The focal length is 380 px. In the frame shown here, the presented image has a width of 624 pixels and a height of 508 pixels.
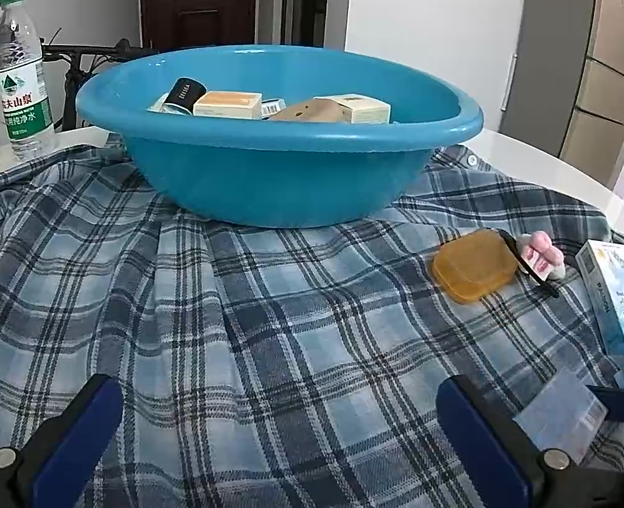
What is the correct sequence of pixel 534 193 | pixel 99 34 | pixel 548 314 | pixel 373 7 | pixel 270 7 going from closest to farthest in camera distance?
pixel 548 314, pixel 534 193, pixel 373 7, pixel 99 34, pixel 270 7

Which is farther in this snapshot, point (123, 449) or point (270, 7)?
point (270, 7)

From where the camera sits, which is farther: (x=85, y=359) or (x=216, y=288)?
(x=216, y=288)

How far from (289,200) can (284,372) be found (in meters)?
0.11

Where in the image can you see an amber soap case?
(475, 266)

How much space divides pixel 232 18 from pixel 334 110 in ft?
13.14

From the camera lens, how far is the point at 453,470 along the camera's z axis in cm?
14.3

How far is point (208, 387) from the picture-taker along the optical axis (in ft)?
0.53

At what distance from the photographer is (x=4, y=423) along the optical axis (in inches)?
4.91

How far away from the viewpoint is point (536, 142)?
159.6 centimetres

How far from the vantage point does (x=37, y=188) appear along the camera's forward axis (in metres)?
0.25

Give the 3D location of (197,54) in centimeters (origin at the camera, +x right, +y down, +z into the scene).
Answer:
(-13.0, -23.7, 38.7)

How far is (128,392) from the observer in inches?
5.82

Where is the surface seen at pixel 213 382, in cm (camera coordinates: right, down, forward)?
(-4.5, 5.9, 16.3)

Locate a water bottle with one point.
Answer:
[21, 78]

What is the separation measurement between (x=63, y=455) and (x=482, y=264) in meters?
0.24

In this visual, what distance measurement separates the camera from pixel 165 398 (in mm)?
158

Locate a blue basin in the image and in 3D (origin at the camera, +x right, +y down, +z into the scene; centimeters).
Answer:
[281,143], at (-1.4, -5.3, 17.6)

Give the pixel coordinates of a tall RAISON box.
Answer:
(623, 298)

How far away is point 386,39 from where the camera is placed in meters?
1.45

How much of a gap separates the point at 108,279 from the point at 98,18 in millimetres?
2490
